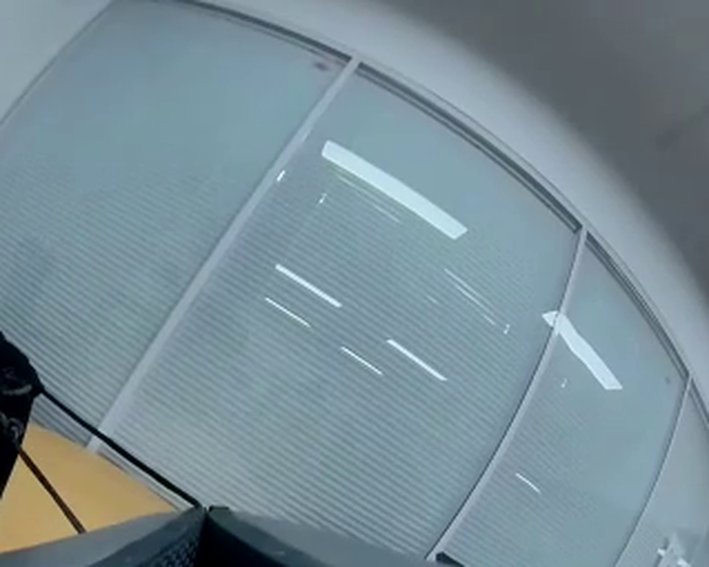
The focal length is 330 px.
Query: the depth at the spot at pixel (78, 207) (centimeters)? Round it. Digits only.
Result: 82
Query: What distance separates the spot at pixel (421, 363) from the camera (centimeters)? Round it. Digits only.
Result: 105
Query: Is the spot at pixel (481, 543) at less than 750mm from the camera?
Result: No
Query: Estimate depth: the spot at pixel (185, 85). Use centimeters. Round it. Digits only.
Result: 103
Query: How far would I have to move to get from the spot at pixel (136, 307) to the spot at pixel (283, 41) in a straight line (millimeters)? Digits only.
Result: 1151
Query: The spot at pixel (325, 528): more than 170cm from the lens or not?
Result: No
